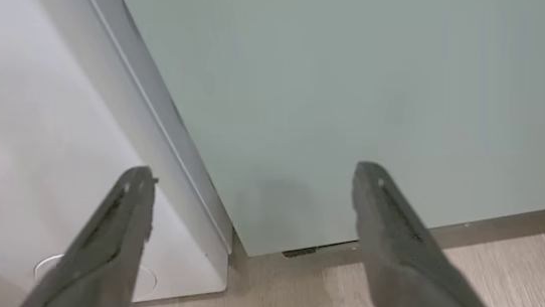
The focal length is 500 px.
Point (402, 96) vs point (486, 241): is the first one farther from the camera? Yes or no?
No

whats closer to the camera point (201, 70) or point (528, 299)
Point (201, 70)

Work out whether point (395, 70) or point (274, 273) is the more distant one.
Point (274, 273)

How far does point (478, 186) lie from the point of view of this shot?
Approximately 396 millimetres

